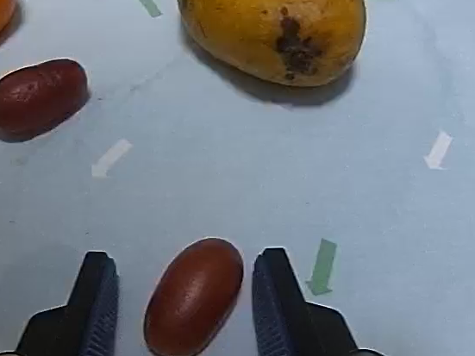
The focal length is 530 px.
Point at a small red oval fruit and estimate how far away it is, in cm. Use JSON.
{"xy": [196, 293], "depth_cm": 11.2}
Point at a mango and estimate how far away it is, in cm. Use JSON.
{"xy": [272, 9], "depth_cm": 14.0}
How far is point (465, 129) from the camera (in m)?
0.149
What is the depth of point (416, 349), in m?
0.110
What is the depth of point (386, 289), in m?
0.121
